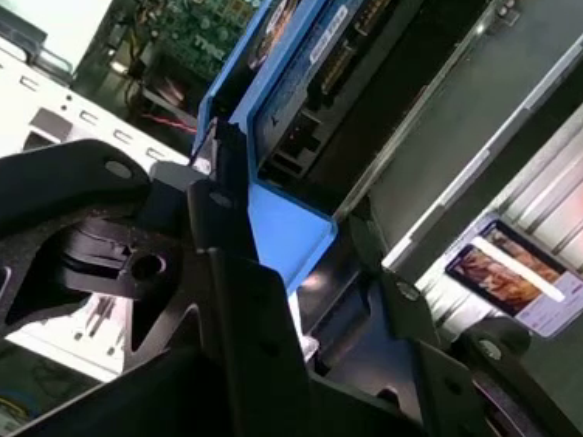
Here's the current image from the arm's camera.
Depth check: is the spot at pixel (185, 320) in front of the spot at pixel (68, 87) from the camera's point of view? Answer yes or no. Yes.
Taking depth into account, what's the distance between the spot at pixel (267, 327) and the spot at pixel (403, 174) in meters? 0.420 meters.
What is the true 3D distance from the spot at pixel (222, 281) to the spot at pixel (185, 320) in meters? 0.010 meters.
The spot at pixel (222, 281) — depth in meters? 0.091 meters.
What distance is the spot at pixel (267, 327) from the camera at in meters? 0.087 meters.
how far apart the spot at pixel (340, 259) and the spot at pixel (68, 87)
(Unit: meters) 0.265 meters.
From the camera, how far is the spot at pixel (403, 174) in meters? 0.494 meters.
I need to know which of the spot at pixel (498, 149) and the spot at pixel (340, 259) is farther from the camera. The spot at pixel (498, 149).
